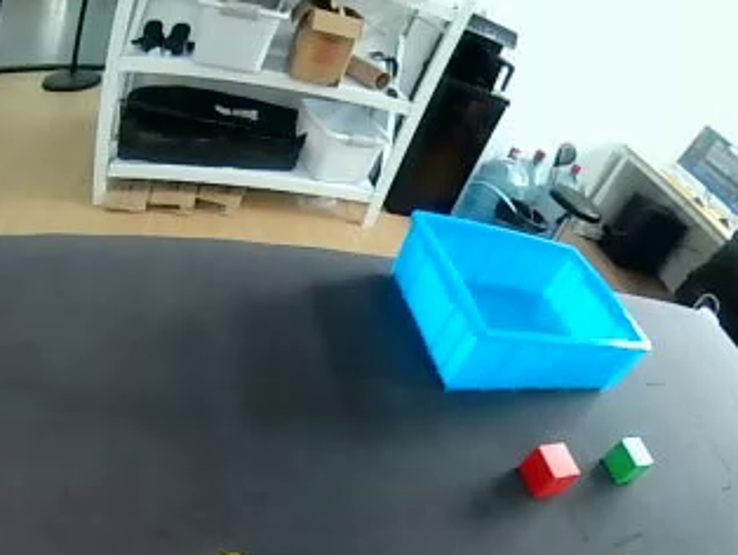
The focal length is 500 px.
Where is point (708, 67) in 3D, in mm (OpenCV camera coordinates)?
(1995, -1451, 2355)

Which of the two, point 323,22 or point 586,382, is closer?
point 586,382

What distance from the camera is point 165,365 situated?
1.063 feet

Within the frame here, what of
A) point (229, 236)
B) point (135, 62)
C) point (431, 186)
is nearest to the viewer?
point (135, 62)

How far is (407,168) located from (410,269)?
173.8cm

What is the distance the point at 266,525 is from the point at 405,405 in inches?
5.86

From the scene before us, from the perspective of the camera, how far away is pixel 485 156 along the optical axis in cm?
232.4

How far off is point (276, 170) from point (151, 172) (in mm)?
485

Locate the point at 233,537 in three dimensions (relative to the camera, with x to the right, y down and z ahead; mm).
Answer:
(-79, 140, 241)

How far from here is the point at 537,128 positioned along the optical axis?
244.5 centimetres

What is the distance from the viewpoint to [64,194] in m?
1.62

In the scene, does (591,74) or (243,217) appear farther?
(591,74)

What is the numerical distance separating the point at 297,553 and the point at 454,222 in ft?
1.12

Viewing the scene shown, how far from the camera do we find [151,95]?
1.67 metres

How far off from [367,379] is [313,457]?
8.9 centimetres

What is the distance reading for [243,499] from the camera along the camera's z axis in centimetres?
26.2

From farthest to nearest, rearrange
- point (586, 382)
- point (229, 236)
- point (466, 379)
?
point (229, 236), point (586, 382), point (466, 379)

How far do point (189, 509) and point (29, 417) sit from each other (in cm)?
12.2

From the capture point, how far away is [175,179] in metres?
1.80

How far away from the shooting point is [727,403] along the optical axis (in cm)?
57.6

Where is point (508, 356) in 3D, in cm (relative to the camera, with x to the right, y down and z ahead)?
(11.2, 6.2, 38.4)

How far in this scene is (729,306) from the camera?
1.66 metres

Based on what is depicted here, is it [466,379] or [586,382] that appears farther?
[586,382]
